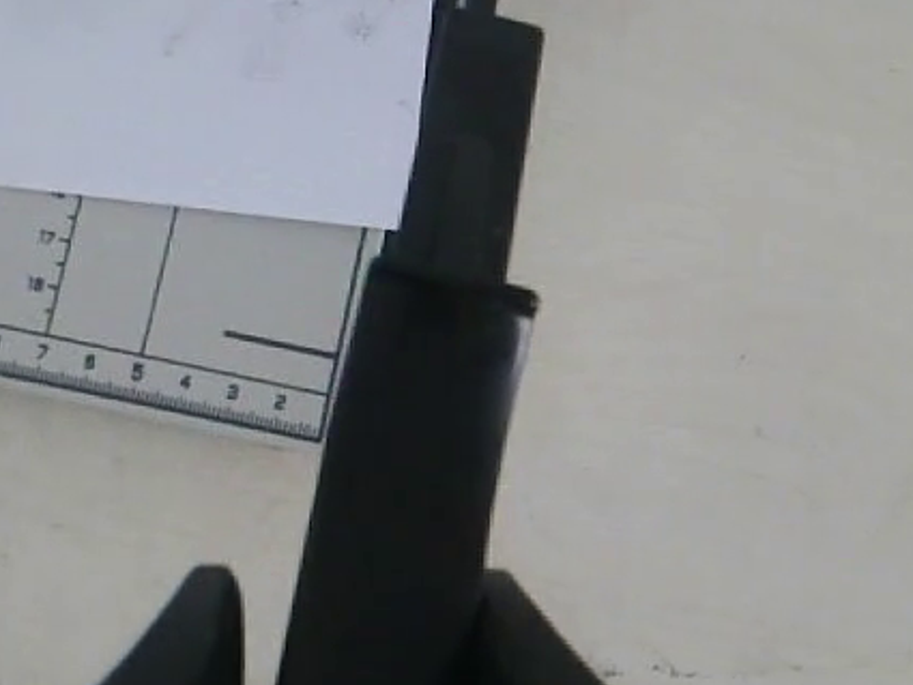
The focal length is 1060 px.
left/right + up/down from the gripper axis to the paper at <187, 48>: It's 0.032 metres to the left and 0.057 metres up in the gripper's frame.
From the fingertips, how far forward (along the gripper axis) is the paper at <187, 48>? Around 0.131 metres to go.
